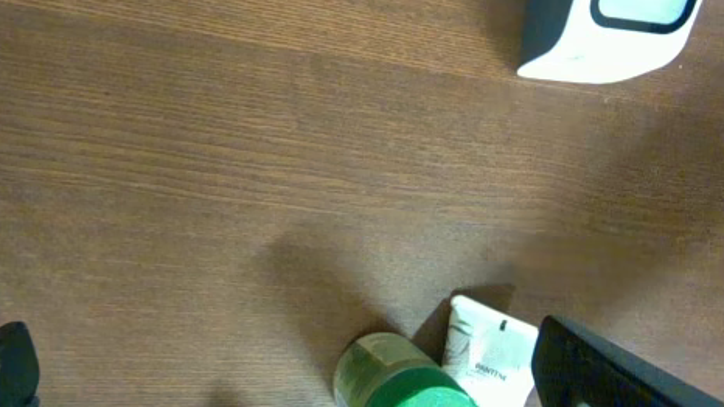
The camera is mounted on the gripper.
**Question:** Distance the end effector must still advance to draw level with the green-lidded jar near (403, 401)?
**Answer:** 118 mm.

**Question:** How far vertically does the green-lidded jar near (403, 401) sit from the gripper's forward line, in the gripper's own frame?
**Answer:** 160 mm down.

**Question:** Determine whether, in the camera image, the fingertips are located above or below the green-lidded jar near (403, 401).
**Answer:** Above.

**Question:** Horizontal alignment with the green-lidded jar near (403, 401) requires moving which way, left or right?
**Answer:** Right.

